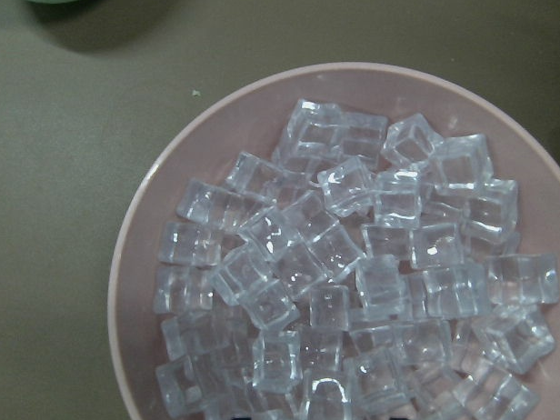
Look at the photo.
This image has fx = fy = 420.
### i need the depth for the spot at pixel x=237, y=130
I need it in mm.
About 203 millimetres

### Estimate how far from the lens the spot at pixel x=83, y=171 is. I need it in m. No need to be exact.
About 0.29 metres

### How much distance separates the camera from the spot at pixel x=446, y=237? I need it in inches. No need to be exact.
About 8 inches

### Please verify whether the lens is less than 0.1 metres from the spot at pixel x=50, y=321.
Nope

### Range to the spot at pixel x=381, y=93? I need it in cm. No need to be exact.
About 20 centimetres

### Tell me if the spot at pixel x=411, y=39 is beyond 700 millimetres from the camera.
Nope

